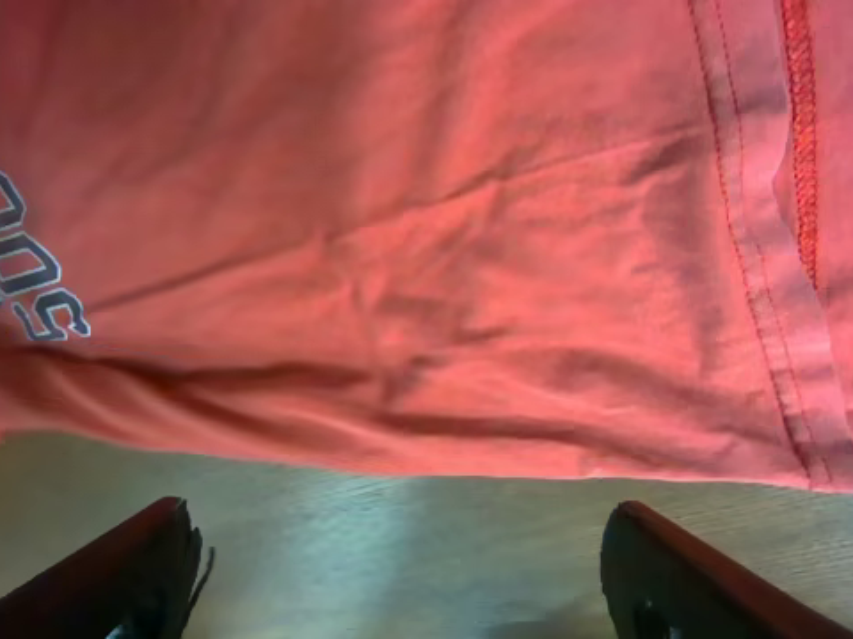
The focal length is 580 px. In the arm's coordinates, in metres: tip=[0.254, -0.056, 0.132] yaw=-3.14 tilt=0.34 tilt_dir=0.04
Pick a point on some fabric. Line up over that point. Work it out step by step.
Fabric: at (429, 236)
Where the gripper would land: (528, 260)
Gap right in the picture ≈ -0.039 m
Gap up in the picture ≈ 0.005 m
Picture right, in the arm's axes = (cos(yaw), sin(yaw)) = (cos(-3.14), sin(-3.14)) = (-1.000, -0.002)
Picture up, in the arm's axes = (-sin(yaw), cos(yaw)) = (0.002, -1.000)
Move = gap right · picture right + gap up · picture up = -0.039 · (-1.000, -0.002) + 0.005 · (0.002, -1.000) = (0.039, -0.005) m
Goal = tip + move = (0.254, -0.056) + (0.039, -0.005) = (0.293, -0.061) m
Length of the move = √(0.039² + (-0.005)²) = 0.039 m
Lined up already (within 0.02 m)? 0.039 ≥ 0.02, so no
